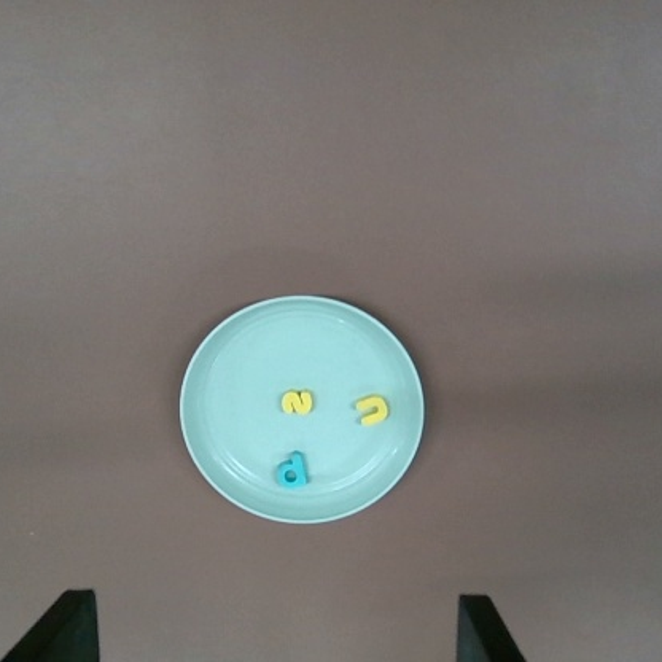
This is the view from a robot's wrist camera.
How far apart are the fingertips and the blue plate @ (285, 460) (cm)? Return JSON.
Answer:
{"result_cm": 37.3}
